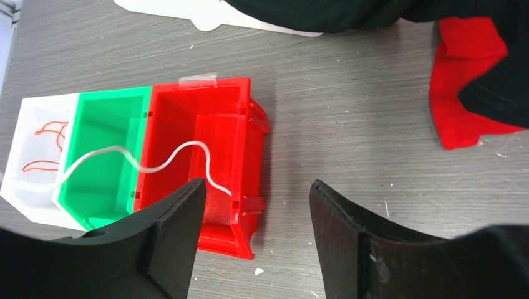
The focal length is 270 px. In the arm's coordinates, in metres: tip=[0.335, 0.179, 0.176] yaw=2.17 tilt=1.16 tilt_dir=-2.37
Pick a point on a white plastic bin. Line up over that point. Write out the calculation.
White plastic bin: at (47, 113)
Where the gripper would land: (312, 203)
Gap right in the image ≈ -0.373 m
Gap up in the image ≈ 0.137 m
Image right, in the arm's axes = (cos(yaw), sin(yaw)) = (cos(2.17), sin(2.17)) = (-0.564, 0.826)
Image up, in the arm's axes = (-sin(yaw), cos(yaw)) = (-0.826, -0.564)
Move = gap right × image right + gap up × image up = -0.373 × (-0.564, 0.826) + 0.137 × (-0.826, -0.564) = (0.097, -0.385) m
Target = tip + move = (0.335, 0.179) + (0.097, -0.385) = (0.432, -0.206) m
Length of the move = √(0.097² + (-0.385)²) = 0.397 m
Lined up already (within 0.02 m)? 0.397 ≥ 0.02, so no
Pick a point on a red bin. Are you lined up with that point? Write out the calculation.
Red bin: at (204, 111)
Where the gripper would land: (312, 203)
Gap right in the image ≈ -0.128 m
Gap up in the image ≈ 0.119 m
Image right, in the arm's axes = (cos(yaw), sin(yaw)) = (cos(2.17), sin(2.17)) = (-0.564, 0.826)
Image up, in the arm's axes = (-sin(yaw), cos(yaw)) = (-0.826, -0.564)
Move = gap right × image right + gap up × image up = -0.128 × (-0.564, 0.826) + 0.119 × (-0.826, -0.564) = (-0.026, -0.173) m
Target = tip + move = (0.335, 0.179) + (-0.026, -0.173) = (0.309, 0.006) m
Length of the move = √((-0.026)² + (-0.173)²) = 0.175 m
Lined up (within 0.02 m)? 0.175 ≥ 0.02, so no
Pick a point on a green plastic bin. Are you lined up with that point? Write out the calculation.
Green plastic bin: at (98, 190)
Where the gripper would land: (312, 203)
Gap right in the image ≈ -0.280 m
Gap up in the image ≈ 0.022 m
Image right, in the arm's axes = (cos(yaw), sin(yaw)) = (cos(2.17), sin(2.17)) = (-0.564, 0.826)
Image up, in the arm's axes = (-sin(yaw), cos(yaw)) = (-0.826, -0.564)
Move = gap right × image right + gap up × image up = -0.280 × (-0.564, 0.826) + 0.022 × (-0.826, -0.564) = (0.140, -0.244) m
Target = tip + move = (0.335, 0.179) + (0.140, -0.244) = (0.475, -0.065) m
Length of the move = √(0.140² + (-0.244)²) = 0.281 m
Lined up (within 0.02 m)? 0.281 ≥ 0.02, so no
